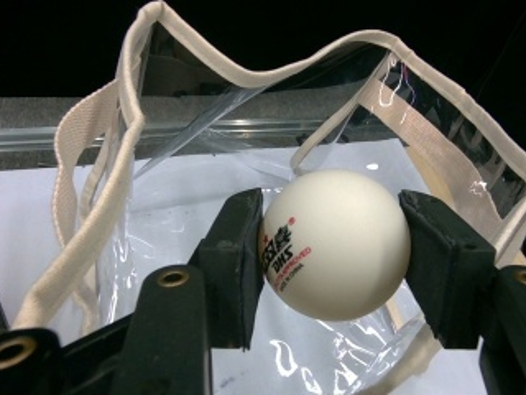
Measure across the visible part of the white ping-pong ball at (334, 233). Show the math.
Physical span ≈ 3.7 cm
Endpoints: (334, 170), (334, 320)
Span in pixels = 320 − 170 = 150 px
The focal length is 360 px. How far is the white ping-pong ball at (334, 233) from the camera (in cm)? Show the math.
Depth = focal length × physical span ÷ span in pixels = 360 × 3.7 ÷ 150 = 8.9 cm
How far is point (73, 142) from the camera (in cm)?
17.3
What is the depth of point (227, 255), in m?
0.071
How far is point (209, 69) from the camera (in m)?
0.211
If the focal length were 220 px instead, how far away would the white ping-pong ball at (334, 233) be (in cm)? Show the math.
Depth = focal length × physical span ÷ span in pixels = 220 × 3.7 ÷ 150 = 5.4 cm
